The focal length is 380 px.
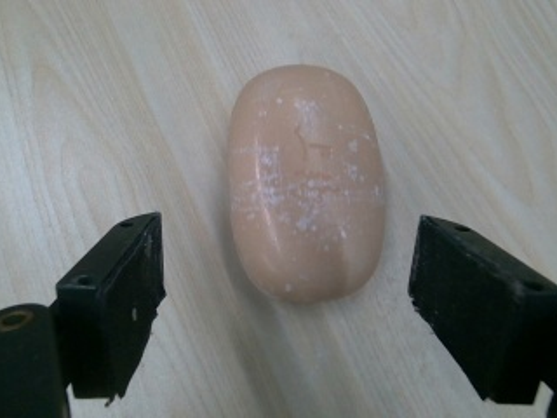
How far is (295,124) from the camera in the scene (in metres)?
0.136

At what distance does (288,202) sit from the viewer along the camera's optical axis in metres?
0.130

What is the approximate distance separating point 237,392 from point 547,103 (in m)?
0.185

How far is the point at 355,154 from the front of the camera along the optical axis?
0.450 ft

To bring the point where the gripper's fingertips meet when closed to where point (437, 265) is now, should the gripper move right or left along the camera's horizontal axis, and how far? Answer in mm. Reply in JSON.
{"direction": "right", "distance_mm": 36}

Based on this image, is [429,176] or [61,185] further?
[429,176]

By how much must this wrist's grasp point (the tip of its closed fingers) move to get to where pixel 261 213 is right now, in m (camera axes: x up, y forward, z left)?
(0.007, 0.017, 0.006)

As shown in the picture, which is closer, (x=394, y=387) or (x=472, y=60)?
(x=394, y=387)

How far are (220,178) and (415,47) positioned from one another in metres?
0.109

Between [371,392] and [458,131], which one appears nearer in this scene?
[371,392]

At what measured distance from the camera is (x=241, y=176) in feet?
0.439

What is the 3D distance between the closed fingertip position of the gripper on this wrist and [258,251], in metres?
0.020

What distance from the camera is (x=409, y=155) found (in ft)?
0.551

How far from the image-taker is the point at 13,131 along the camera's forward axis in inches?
5.83

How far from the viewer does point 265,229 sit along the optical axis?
12.9 cm

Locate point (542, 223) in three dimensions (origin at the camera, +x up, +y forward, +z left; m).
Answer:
(-0.006, 0.169, -0.112)

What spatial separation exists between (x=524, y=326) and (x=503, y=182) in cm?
12.1

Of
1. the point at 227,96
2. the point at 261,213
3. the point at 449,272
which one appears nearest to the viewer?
the point at 449,272

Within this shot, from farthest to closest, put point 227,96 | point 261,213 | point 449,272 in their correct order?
point 227,96 → point 261,213 → point 449,272

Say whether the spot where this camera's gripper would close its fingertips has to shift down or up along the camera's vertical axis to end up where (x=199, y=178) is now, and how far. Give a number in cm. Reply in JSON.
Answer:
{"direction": "up", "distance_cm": 2.1}

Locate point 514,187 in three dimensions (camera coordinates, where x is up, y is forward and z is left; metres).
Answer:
(0.009, 0.171, -0.102)

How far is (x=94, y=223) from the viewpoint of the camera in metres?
0.146

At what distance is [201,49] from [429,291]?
0.136 metres

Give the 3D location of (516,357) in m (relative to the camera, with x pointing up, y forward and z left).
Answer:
(-0.027, 0.070, -0.042)

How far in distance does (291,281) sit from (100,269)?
0.241ft

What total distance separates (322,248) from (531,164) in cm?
11.1

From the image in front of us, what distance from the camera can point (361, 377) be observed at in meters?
0.148
